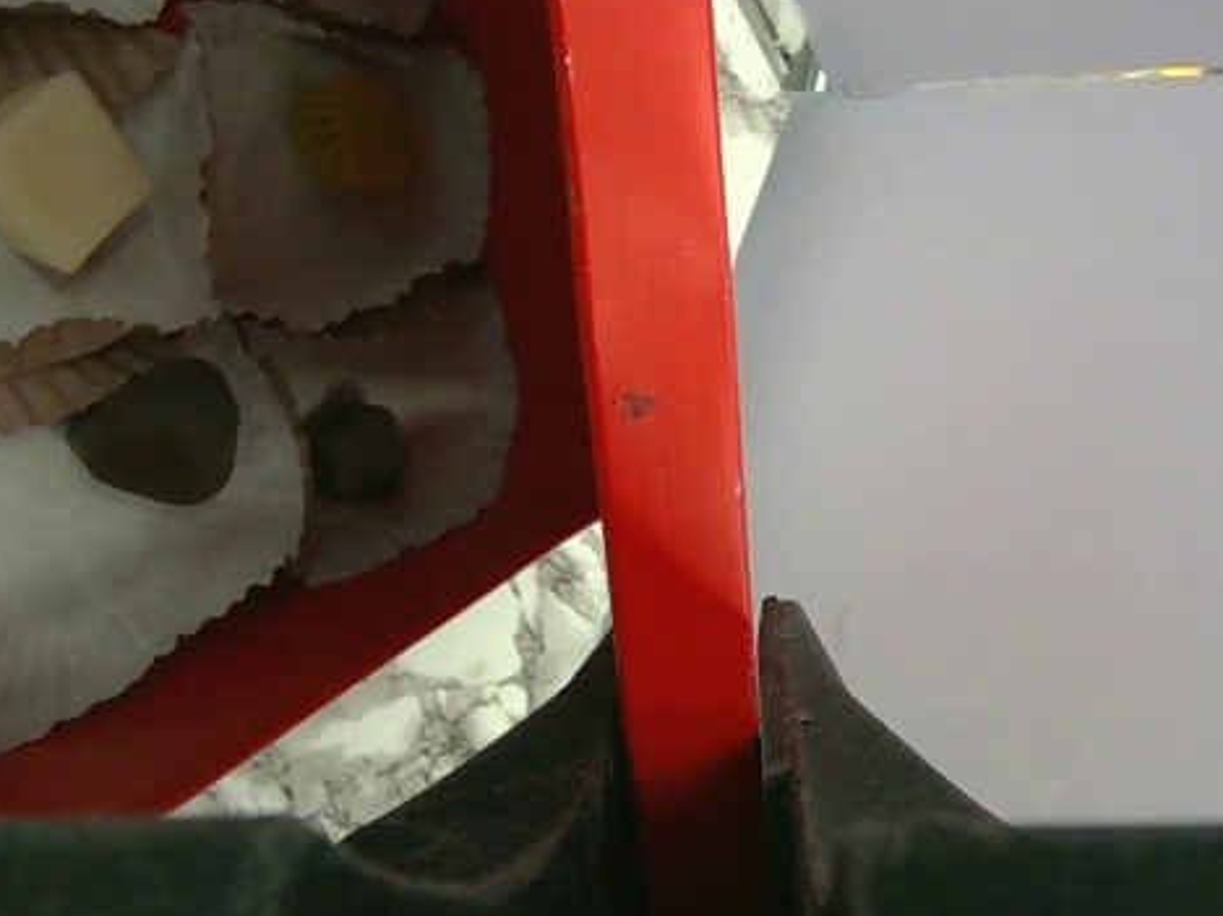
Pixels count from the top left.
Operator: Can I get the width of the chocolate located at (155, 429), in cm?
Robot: 3.1 cm
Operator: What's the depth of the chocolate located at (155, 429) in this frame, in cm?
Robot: 23.4 cm
